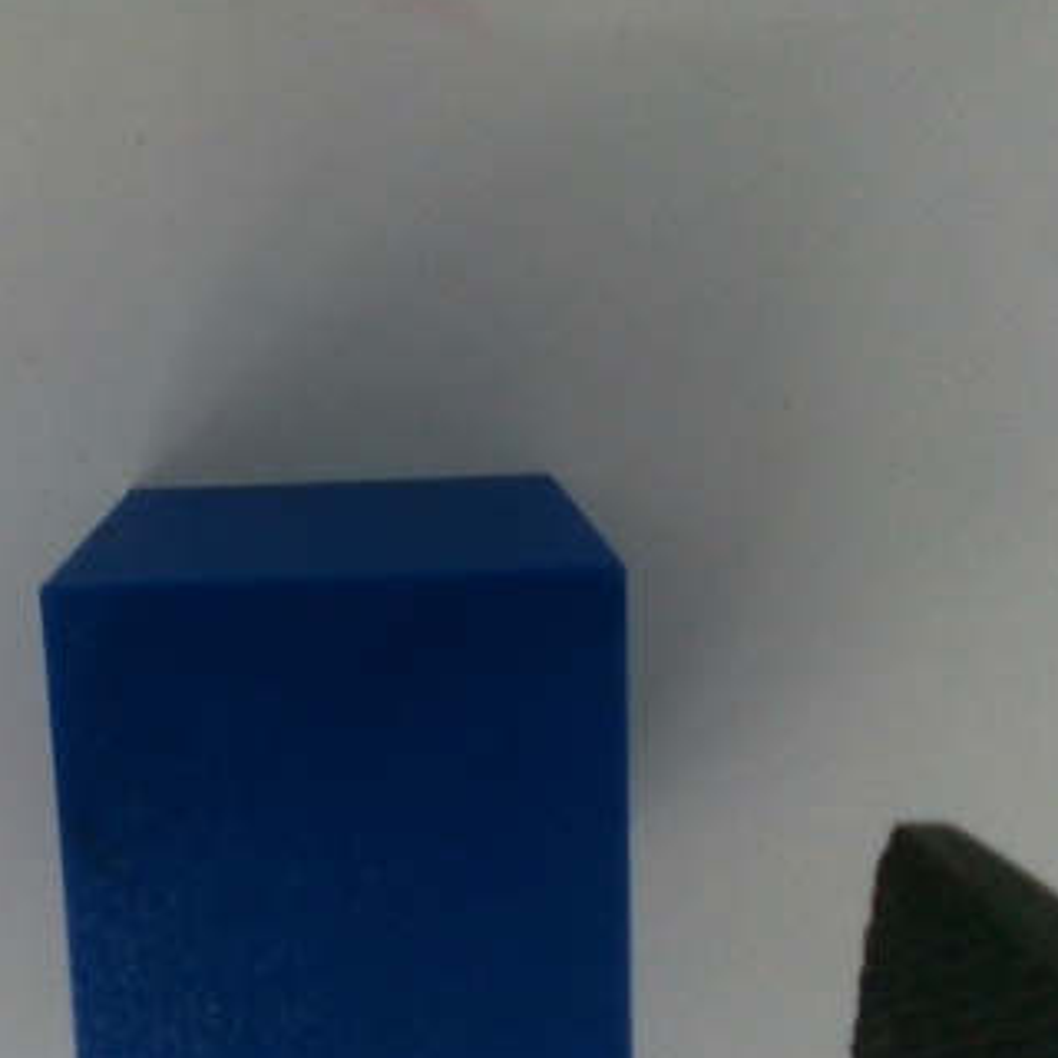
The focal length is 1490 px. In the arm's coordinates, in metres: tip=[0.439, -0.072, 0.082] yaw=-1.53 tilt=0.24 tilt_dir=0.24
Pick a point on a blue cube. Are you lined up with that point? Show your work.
Blue cube: pixel (335, 798)
Where the gripper would land: (417, 855)
Error right in the picture ≈ -0.008 m
Error up in the picture ≈ 0.004 m
Picture right, in the arm's axes = (cos(yaw), sin(yaw)) = (cos(-1.53), sin(-1.53)) = (0.041, -0.999)
Picture up, in the arm's axes = (-sin(yaw), cos(yaw)) = (0.999, 0.041)
Move = error right × picture right + error up × picture up = -0.008 × (0.041, -0.999) + 0.004 × (0.999, 0.041) = (0.004, 0.008) m
New position = tip + move = (0.439, -0.072) + (0.004, 0.008) = (0.443, -0.064) m
Length of the move = √(0.004² + 0.008²) = 0.009 m
Lined up (within 0.02 m)? 0.009 < 0.02, so yes
